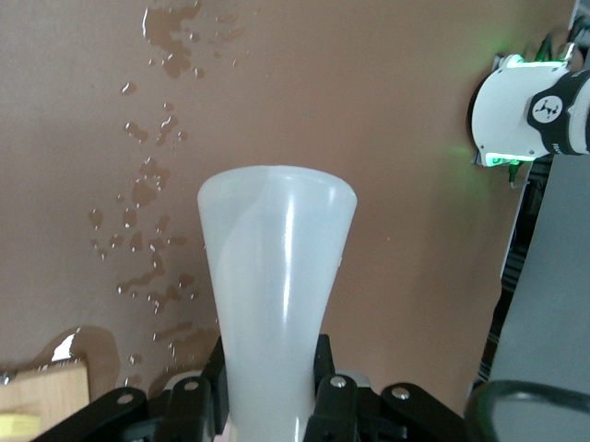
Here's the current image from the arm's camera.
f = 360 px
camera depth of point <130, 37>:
0.334m
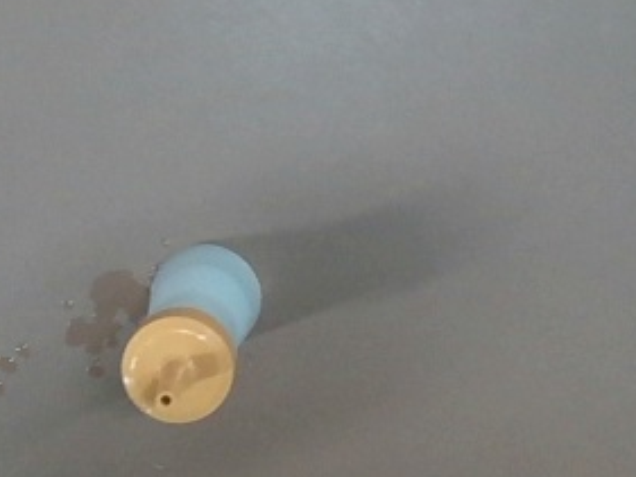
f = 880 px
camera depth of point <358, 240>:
0.568m
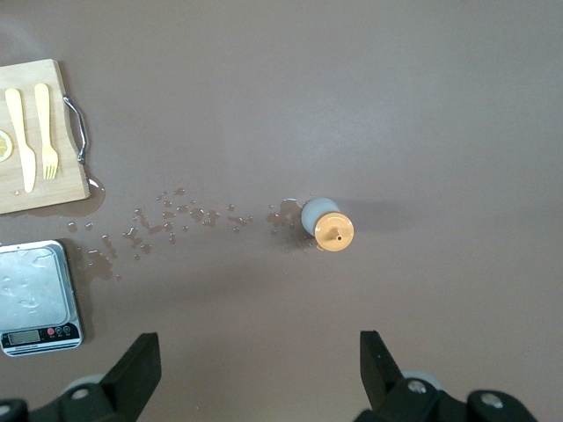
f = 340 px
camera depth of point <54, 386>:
0.654m
